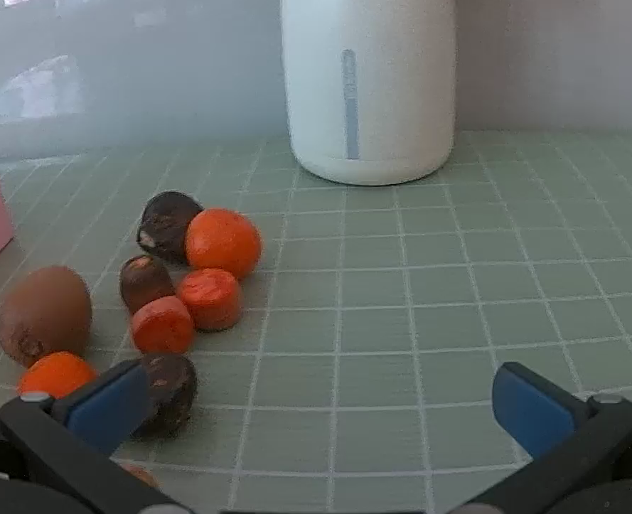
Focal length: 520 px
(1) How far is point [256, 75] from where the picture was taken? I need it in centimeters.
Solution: Looks like 49.3 cm.
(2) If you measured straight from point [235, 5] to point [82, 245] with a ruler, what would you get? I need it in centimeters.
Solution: Straight line: 26.6 cm.
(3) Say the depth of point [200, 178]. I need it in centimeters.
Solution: I'd say 43.1 cm.
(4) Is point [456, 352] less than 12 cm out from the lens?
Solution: No
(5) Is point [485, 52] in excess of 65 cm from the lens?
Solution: No
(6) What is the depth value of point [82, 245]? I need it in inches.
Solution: Approximately 14.1 in.
